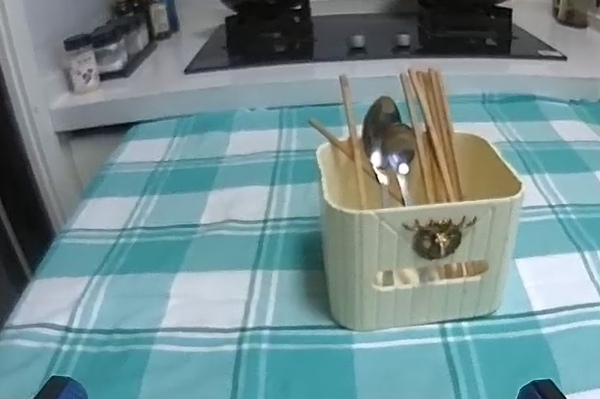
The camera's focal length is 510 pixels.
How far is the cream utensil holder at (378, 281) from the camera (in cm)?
40.3
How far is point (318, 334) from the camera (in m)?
0.44
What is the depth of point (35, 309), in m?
0.48
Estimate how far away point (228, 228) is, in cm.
57.8
